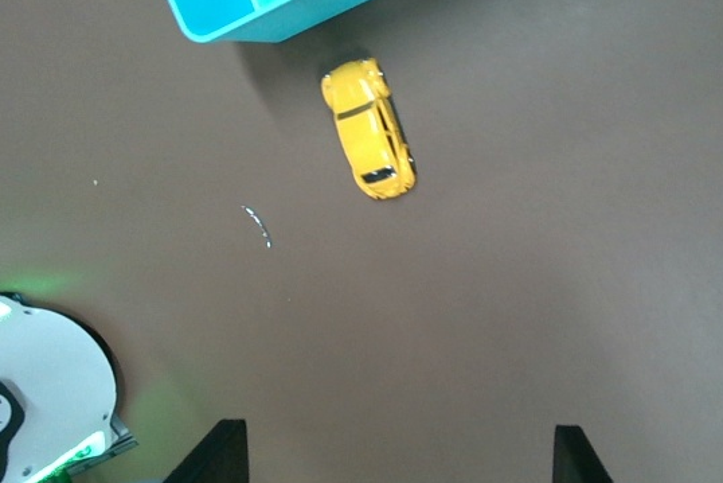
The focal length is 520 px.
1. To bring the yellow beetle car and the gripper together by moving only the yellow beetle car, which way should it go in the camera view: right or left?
right
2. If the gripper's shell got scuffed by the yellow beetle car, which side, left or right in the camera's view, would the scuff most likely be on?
left
